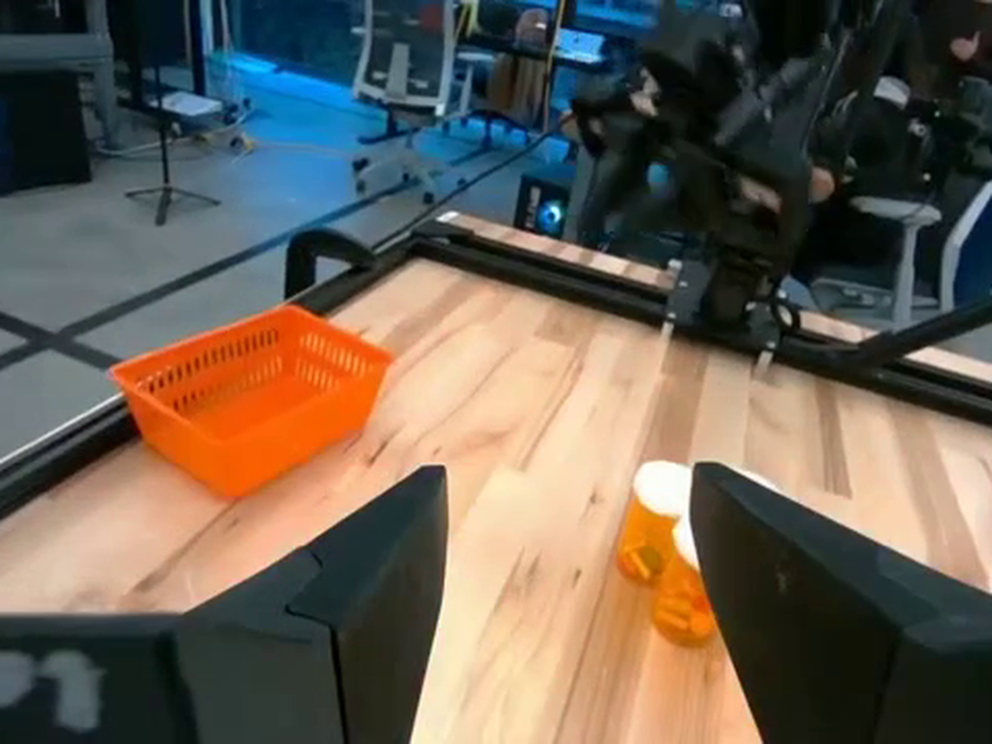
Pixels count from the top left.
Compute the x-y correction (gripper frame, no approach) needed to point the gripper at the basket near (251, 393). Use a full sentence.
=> Aligning the claw with the basket near (251, 393) in gripper coordinates takes 20.9cm left and 12.5cm down.
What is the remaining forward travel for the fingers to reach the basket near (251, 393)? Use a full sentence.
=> The approach-axis offset between the TCP and the basket is 36.8cm.
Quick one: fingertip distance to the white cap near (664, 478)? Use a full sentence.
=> The distance from the fingertips to the white cap near (664, 478) is 29.8cm.
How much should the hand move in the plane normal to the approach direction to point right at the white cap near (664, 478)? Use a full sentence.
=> The alignment correction needed for the white cap near (664, 478) in the tool frame is 7.7cm right and 13.4cm down.
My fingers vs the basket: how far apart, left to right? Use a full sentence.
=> The TCP must translate sideways to align with the basket, by 20.9cm left.
